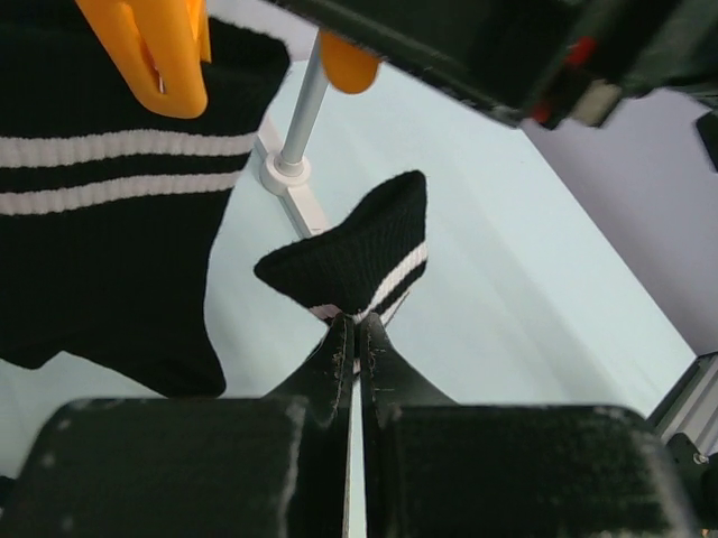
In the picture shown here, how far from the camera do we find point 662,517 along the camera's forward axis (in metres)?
0.029

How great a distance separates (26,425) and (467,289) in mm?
484

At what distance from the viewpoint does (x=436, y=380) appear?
0.508m

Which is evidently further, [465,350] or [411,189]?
[465,350]

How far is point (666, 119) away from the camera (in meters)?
0.663

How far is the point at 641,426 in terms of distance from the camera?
0.034 metres

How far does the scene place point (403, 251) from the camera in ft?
0.504

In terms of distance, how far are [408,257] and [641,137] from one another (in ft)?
2.368

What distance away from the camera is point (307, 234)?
1.706 feet

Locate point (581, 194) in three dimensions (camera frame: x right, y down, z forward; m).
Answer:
(0.405, -0.145, 0.807)

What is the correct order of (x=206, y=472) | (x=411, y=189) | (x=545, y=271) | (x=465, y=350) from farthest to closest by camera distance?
(x=545, y=271), (x=465, y=350), (x=411, y=189), (x=206, y=472)

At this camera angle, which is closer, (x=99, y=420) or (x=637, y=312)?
(x=99, y=420)

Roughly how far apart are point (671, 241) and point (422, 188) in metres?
0.755

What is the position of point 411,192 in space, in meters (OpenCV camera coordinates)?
(0.016, -0.027, 0.147)

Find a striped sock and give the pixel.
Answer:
(101, 258)

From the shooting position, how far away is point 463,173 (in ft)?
2.274

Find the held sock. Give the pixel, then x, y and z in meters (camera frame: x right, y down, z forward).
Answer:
(365, 252), at (0.001, -0.006, 0.138)

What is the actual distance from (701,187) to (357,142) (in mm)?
530

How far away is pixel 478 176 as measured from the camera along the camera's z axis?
2.305 feet
